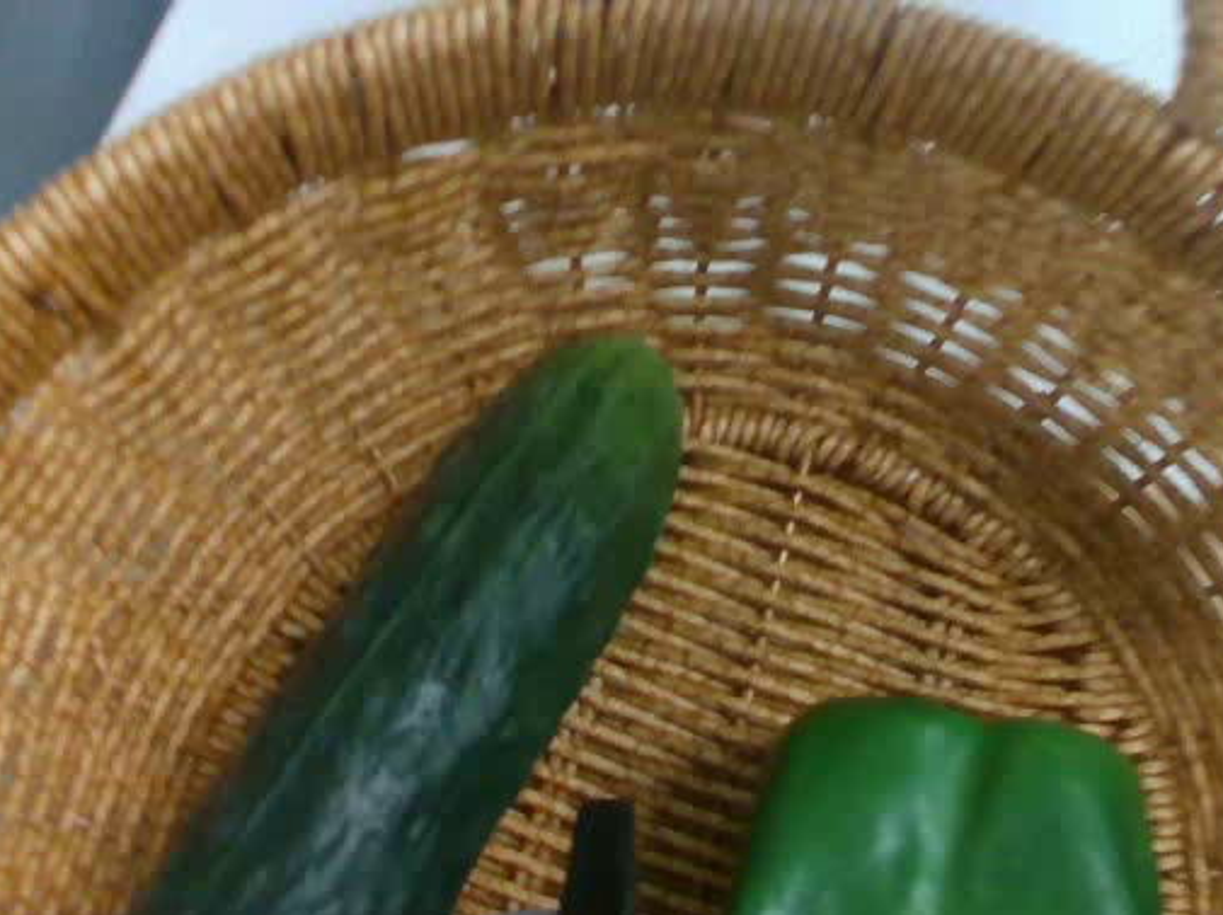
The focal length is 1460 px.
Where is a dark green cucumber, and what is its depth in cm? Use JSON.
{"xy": [422, 775], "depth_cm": 21.8}
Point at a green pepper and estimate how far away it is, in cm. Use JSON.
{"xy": [955, 884], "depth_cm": 20.2}
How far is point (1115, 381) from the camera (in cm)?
24.7
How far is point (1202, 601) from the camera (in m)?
0.250
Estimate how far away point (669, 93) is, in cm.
24.4
